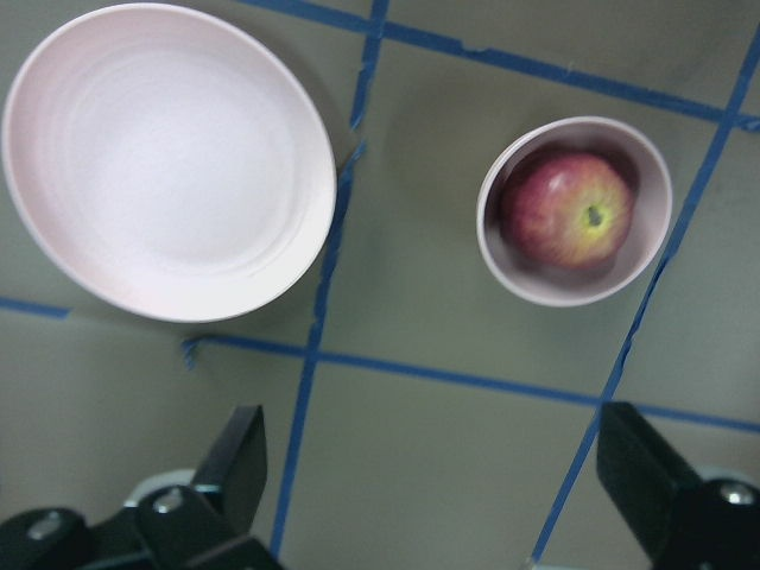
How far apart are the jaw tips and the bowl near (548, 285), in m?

0.225

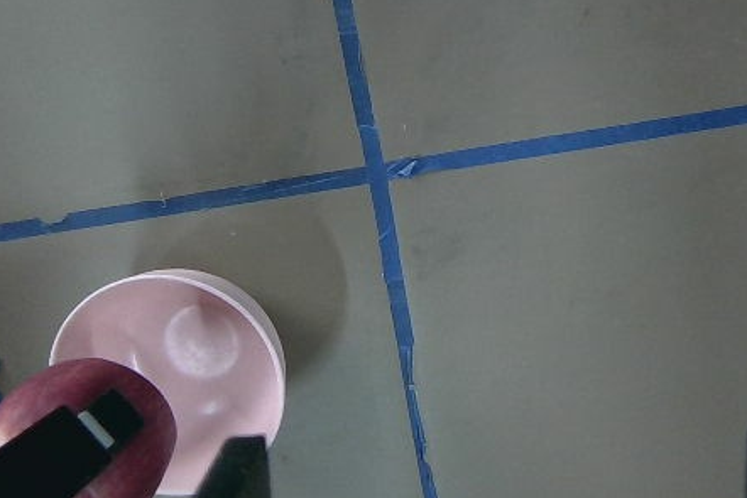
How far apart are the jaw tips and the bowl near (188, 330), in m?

0.323

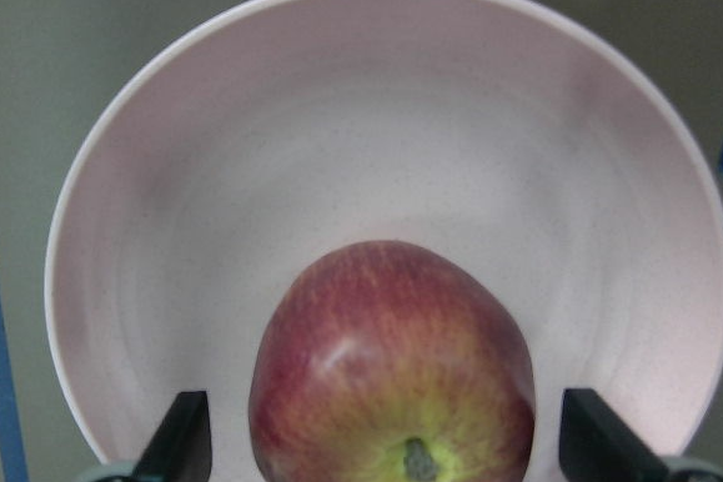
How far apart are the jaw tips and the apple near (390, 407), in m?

0.038

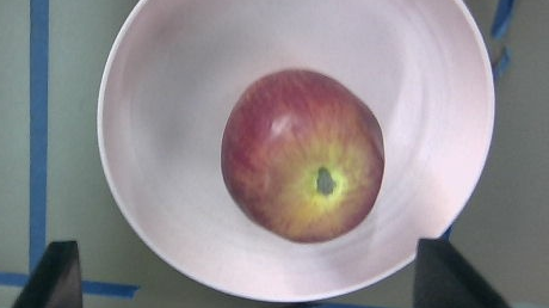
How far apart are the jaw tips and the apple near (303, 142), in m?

0.081

